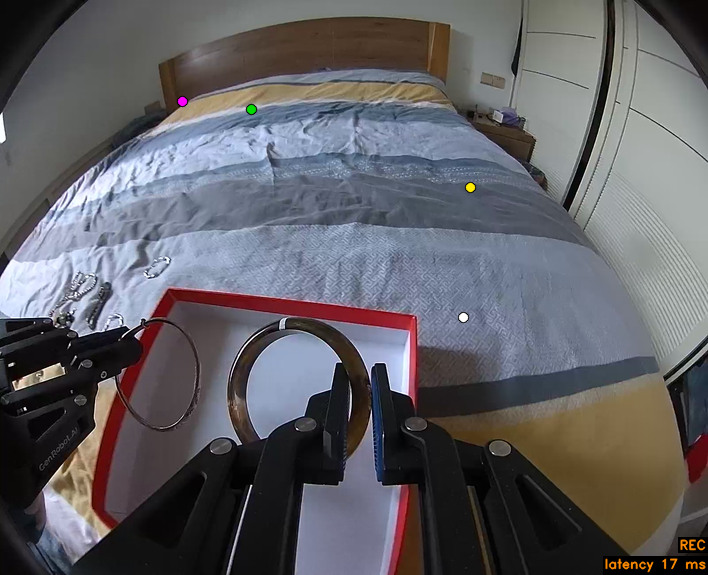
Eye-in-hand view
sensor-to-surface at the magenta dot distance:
117.1cm.
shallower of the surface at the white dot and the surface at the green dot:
The surface at the white dot.
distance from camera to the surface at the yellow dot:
38.0cm.
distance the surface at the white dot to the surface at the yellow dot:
26.7cm.
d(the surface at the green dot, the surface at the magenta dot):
99.4cm.
